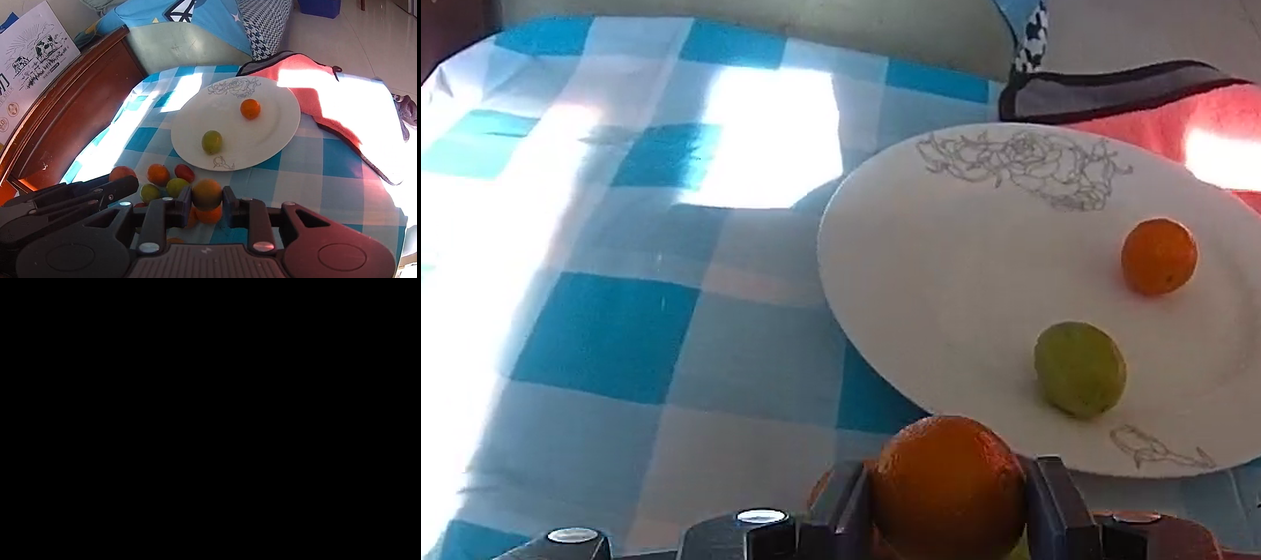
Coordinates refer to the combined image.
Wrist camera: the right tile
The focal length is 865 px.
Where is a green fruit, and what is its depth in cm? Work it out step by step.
Location: (1080, 368)
Endpoints: (1081, 322), (1081, 421)
Apparent size = 421 − 322 = 99 px
True size ≈ 3.2 cm
Distance from the camera = focal length × true size / apparent size = 865 × 3.2 / 99 = 28.0 cm
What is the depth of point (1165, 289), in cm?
33.1
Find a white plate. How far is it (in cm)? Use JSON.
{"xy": [955, 261], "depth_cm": 33.7}
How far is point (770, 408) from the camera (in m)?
0.27
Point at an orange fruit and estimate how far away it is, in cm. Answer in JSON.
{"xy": [948, 492], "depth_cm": 13.6}
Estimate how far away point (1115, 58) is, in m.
1.27
